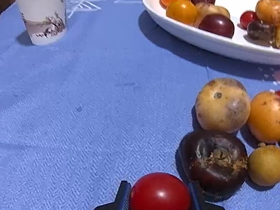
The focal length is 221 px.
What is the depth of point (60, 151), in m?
0.146
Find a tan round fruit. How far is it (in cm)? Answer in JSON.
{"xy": [222, 110], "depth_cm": 14.3}
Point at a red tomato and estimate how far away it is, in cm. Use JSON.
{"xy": [159, 199], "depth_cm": 10.2}
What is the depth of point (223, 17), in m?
0.205
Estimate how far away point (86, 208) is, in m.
0.123
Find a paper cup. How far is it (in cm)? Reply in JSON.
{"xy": [42, 7], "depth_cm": 20.0}
